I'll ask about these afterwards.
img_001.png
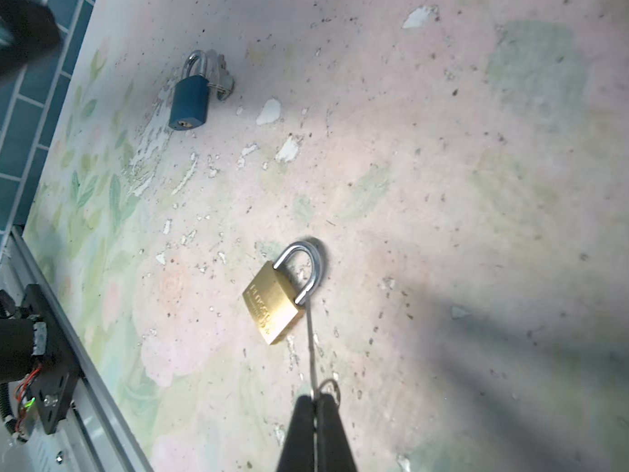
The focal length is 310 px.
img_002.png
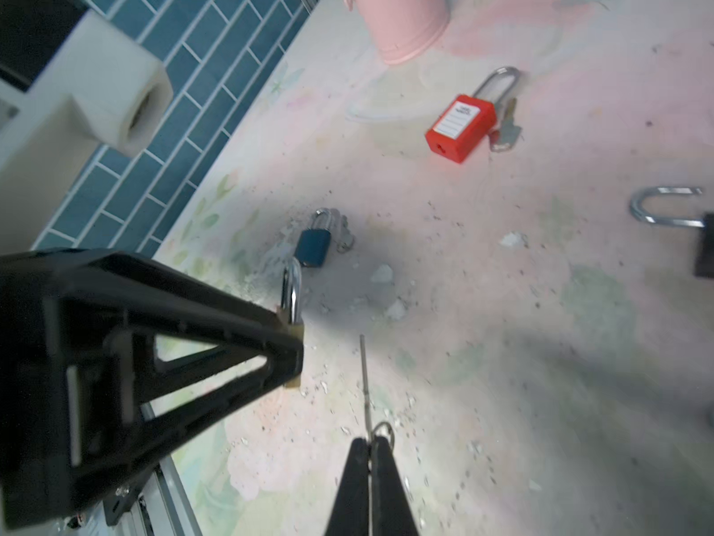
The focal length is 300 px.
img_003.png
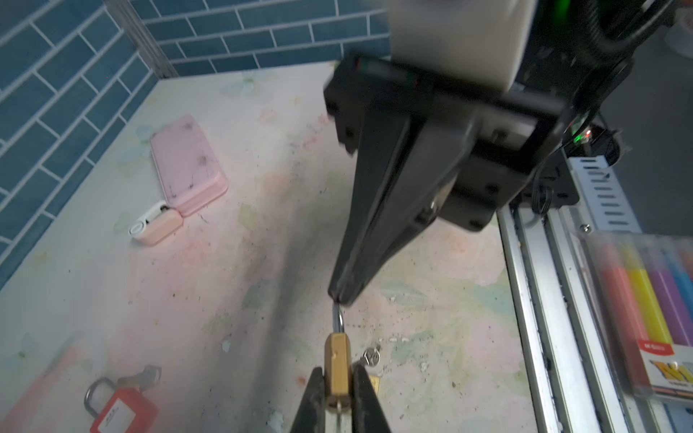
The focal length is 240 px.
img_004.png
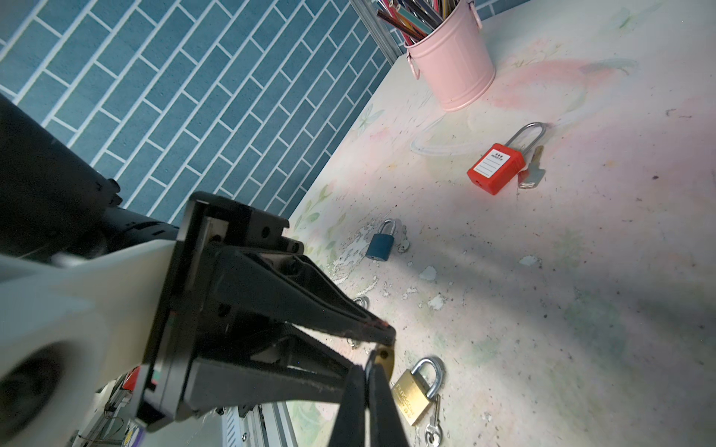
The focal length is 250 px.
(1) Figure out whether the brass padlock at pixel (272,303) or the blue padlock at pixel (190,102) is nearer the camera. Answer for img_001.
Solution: brass padlock
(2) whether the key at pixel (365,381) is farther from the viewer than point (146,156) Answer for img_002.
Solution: Nope
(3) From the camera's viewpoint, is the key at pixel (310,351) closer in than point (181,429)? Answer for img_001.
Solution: Yep
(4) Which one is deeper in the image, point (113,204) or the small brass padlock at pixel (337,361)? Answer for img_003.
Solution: point (113,204)
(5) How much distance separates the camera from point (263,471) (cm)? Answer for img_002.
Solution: 23.8
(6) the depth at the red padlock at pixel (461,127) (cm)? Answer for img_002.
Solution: 24.9
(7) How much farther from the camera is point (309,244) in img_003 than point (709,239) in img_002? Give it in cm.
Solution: 17.8
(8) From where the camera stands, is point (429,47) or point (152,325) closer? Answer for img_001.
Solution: point (429,47)
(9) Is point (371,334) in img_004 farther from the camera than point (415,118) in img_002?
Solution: Nope
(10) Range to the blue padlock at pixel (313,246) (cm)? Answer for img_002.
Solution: 30.2
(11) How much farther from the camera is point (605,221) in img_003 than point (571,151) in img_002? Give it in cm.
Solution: 5.9
